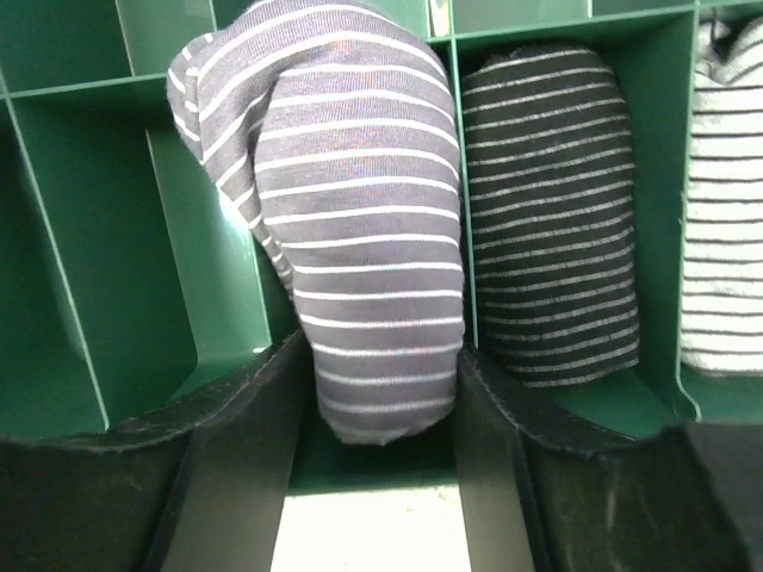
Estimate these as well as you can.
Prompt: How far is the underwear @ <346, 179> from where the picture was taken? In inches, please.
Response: roughly 4.1 inches

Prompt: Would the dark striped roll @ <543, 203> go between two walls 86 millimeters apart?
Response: yes

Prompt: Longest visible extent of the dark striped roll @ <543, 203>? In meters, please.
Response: roughly 0.101 meters

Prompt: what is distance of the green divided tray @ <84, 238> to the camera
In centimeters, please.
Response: roughly 14.8 centimeters

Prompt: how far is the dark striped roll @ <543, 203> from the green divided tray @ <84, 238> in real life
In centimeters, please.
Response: roughly 14.3 centimeters

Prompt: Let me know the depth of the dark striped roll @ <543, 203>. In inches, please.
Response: roughly 5.3 inches

